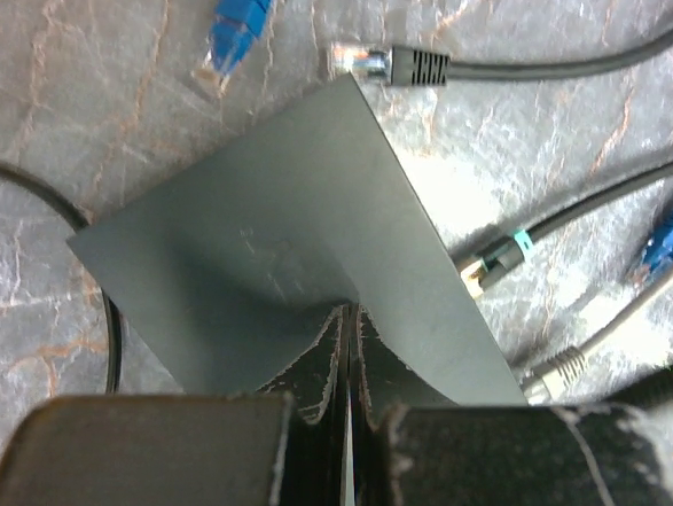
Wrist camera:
how far away is the grey plug at pixel (552, 375) from the camera in this shot
Give it in inches.
7.2 inches.
Where along the depth axis is the black-booted plug at pixel (383, 63), counting from the camera, in inches?
6.5 inches.
I'd like the distance from the camera to the teal-ringed plug at pixel (495, 256). Give it in inches.
6.6 inches.
What's the distance from my viewpoint to the switch at pixel (268, 213), in inches?
5.6 inches.
